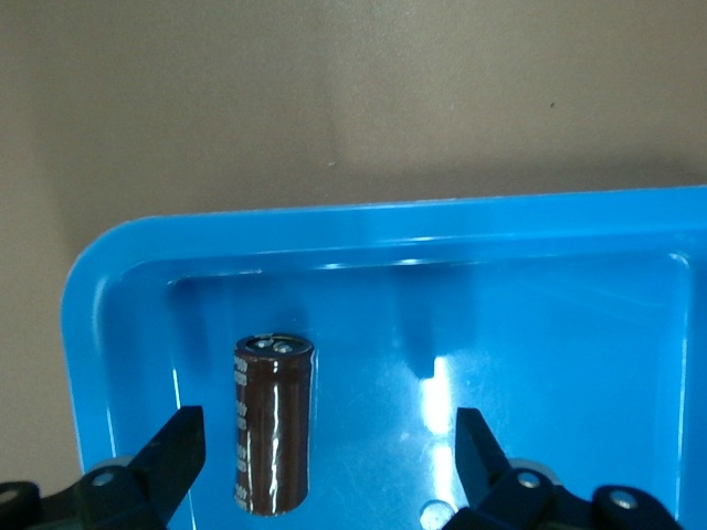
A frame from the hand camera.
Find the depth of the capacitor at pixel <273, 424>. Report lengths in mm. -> I'd estimate 152 millimeters.
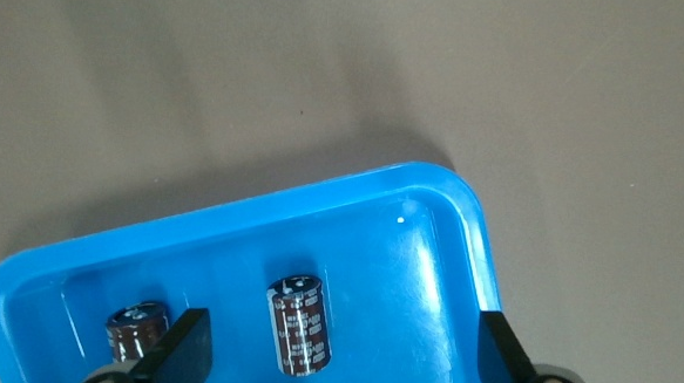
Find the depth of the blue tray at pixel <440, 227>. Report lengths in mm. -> I'd estimate 253 millimeters.
